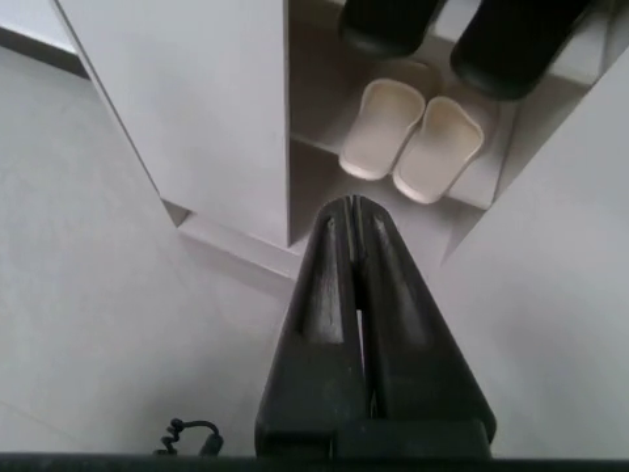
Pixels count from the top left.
> distance camera the white slippers at (408, 125)
Give it in m.
0.61 m
> distance camera the black slippers at (507, 39)
Give it in m.
0.37 m
> distance camera the point at (357, 113)
Give it in m.
0.63 m
